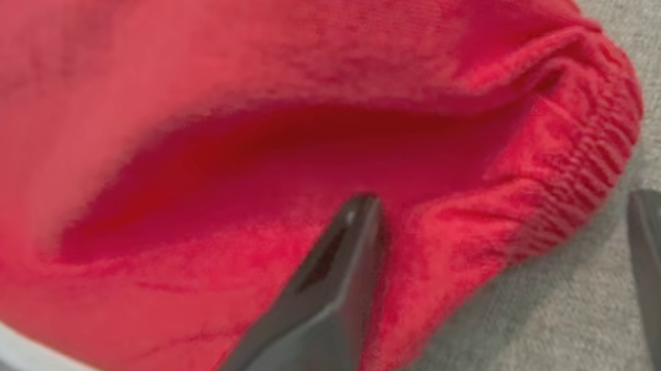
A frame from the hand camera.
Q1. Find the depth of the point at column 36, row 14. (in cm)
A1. About 18.1 cm

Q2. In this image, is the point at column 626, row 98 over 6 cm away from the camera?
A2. Yes

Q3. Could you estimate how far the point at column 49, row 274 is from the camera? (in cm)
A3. About 15.8 cm

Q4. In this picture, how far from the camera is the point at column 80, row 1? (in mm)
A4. About 168 mm

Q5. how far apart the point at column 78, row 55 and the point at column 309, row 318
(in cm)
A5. About 11.5 cm

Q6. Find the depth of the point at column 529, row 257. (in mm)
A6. About 106 mm

